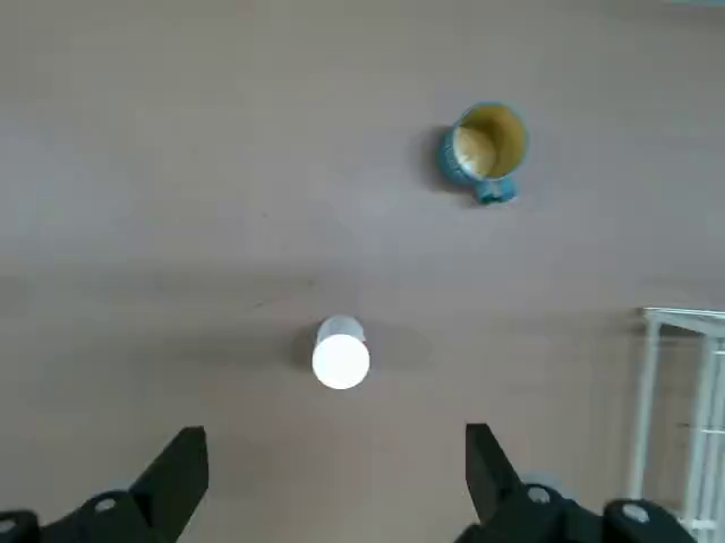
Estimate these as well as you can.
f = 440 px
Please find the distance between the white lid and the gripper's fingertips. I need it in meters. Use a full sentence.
Right now, the white lid is 0.274 m from the gripper tips.
